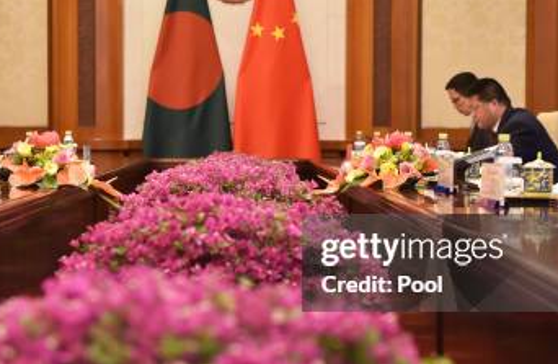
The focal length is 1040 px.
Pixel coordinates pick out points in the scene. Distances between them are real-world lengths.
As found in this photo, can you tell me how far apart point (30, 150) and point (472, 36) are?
3.98 meters

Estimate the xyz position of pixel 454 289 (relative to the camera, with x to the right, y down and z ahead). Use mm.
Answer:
(340, 209, 2054)

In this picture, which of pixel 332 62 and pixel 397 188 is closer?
pixel 397 188

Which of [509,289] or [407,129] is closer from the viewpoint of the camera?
[509,289]

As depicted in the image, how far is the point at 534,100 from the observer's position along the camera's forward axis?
22.6ft

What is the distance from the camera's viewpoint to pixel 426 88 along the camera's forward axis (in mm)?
6926

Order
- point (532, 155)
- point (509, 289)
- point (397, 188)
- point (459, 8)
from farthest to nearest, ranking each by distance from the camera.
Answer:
point (459, 8), point (532, 155), point (397, 188), point (509, 289)

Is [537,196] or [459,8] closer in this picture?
[537,196]

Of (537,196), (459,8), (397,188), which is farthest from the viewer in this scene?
(459,8)

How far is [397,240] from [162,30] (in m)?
5.11

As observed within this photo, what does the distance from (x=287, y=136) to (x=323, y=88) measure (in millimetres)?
426

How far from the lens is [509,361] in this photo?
1717mm

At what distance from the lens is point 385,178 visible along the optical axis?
11.8ft

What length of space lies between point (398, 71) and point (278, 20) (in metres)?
0.86

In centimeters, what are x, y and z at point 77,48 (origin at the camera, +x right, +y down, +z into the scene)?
(-133, -88, 678)

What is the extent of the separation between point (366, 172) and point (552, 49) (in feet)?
11.8

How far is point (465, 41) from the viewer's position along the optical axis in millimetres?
6907

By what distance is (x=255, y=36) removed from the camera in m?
6.84

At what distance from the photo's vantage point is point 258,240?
74.5 inches

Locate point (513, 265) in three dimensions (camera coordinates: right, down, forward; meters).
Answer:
(0.36, 0.13, 1.66)

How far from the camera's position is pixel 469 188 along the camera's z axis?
346cm

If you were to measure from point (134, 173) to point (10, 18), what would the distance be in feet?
5.39

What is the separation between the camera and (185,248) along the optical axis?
72.0 inches
